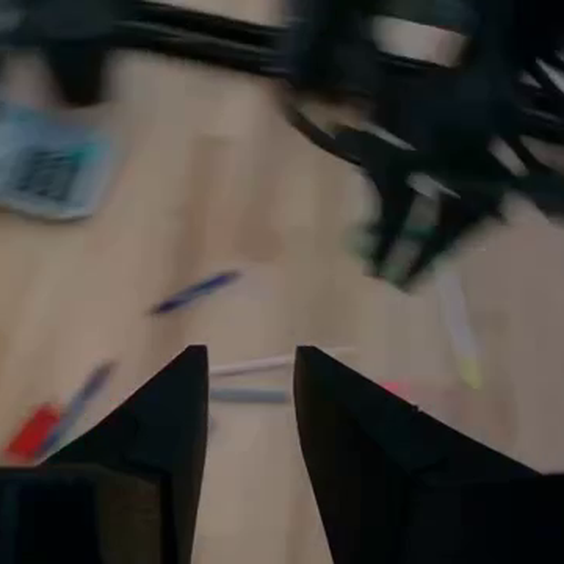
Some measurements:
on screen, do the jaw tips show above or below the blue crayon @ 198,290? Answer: below
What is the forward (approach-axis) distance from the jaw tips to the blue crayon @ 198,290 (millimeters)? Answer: 340
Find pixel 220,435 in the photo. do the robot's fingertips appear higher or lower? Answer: higher
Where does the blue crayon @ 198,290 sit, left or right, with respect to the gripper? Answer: left
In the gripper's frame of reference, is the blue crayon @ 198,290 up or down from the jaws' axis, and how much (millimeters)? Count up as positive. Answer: -107
